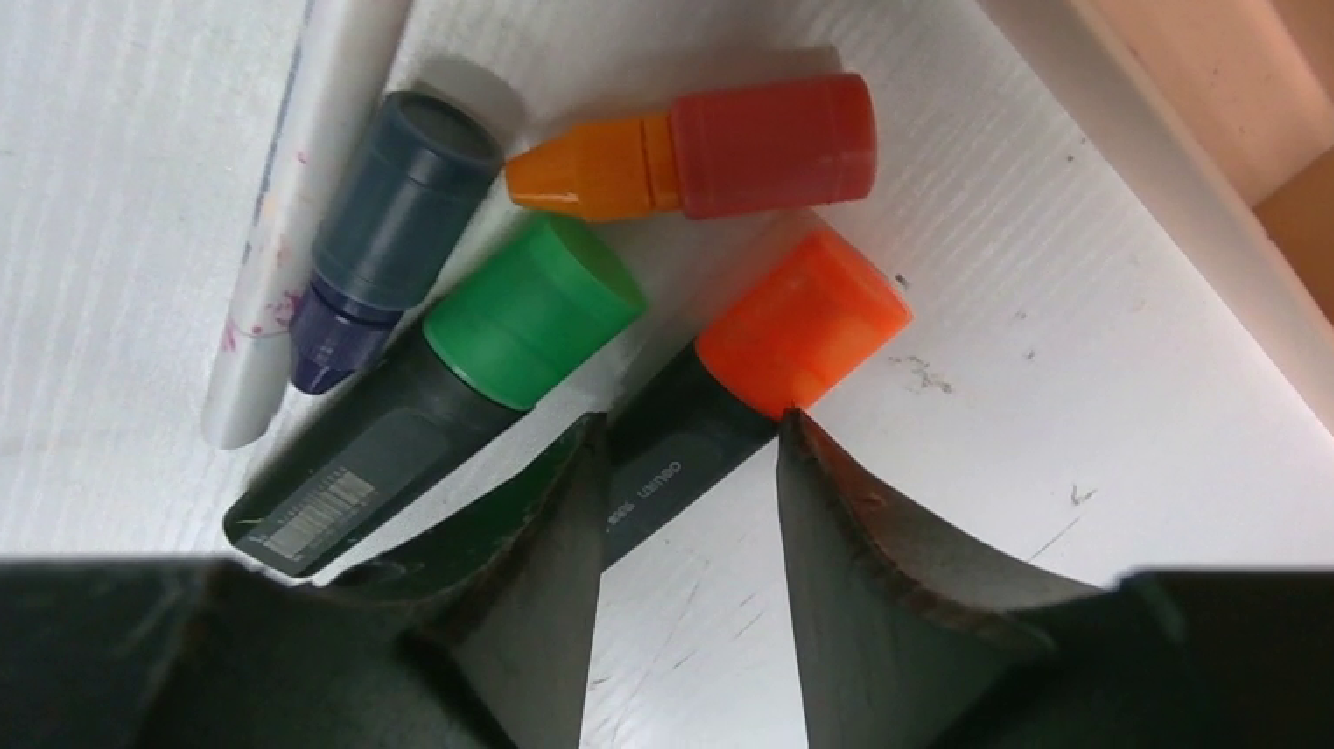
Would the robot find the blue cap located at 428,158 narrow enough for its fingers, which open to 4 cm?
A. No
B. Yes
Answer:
B
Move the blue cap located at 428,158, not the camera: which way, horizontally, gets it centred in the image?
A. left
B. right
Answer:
B
